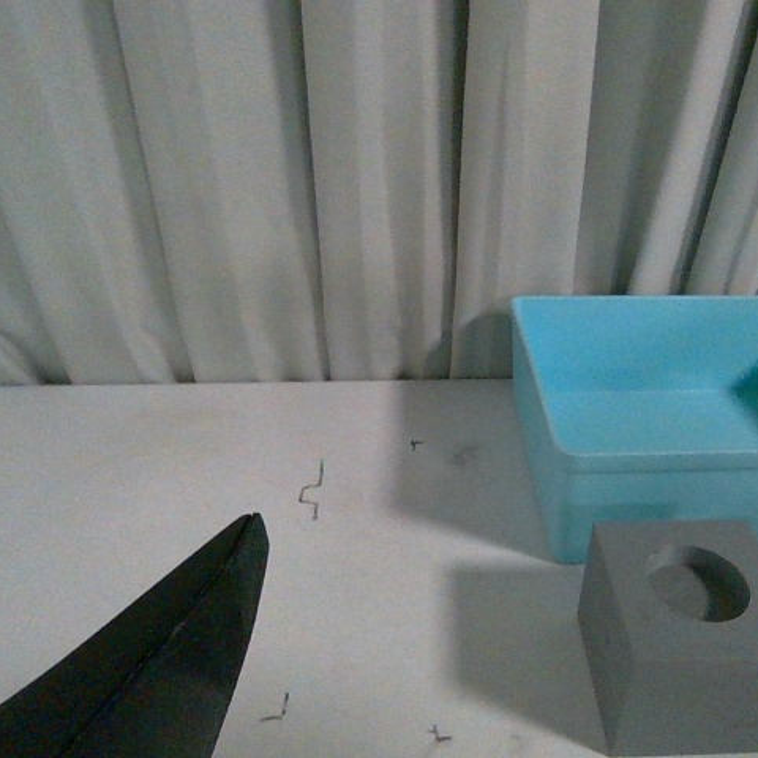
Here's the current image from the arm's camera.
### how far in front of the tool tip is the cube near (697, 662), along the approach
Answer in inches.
4.0 inches

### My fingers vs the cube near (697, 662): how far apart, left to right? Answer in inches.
right by 3.9 inches

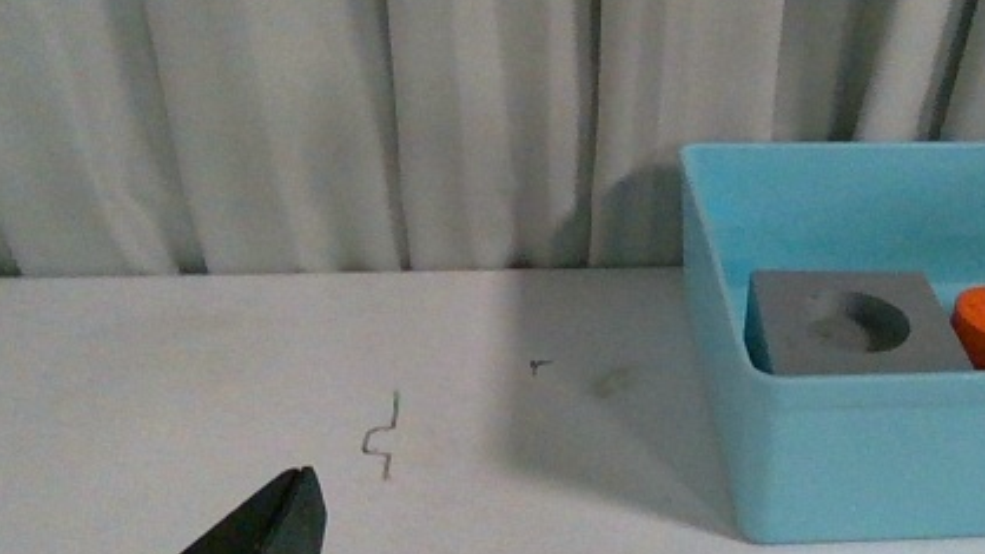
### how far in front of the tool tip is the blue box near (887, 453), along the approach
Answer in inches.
9.0 inches

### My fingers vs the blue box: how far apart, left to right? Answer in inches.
right by 4.4 inches

